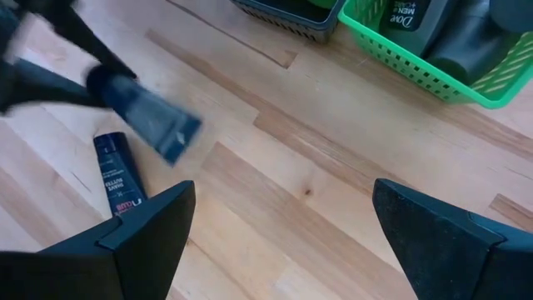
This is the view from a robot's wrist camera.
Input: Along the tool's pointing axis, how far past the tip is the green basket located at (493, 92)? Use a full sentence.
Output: The axial distance from the jaws to the green basket located at (493, 92) is 6.5 centimetres.
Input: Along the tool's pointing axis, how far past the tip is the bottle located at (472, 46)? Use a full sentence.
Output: The axial distance from the jaws to the bottle located at (472, 46) is 8.1 centimetres.
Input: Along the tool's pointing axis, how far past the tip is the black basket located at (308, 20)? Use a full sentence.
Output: The axial distance from the jaws to the black basket located at (308, 20) is 10.0 centimetres.
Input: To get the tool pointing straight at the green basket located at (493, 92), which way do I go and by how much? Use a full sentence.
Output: Lining up the fingers on the green basket located at (493, 92) means moving them 12.5 centimetres to the right and 3.1 centimetres up.
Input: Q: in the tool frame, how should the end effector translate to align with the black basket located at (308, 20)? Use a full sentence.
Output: To aim the arm at the black basket located at (308, 20), jog it 1.8 centimetres to the right and 7.2 centimetres up.
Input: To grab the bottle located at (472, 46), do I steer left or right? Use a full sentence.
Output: Compared with the jaws, the bottle located at (472, 46) is off to the right.
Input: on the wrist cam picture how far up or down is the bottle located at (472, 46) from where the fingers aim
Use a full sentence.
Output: In the gripper frame, the vertical correction needed to align with the bottle located at (472, 46) is 5.7 centimetres up.
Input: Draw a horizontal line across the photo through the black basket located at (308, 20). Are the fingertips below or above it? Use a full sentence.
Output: The fingertips appear below the black basket located at (308, 20) in the photo.
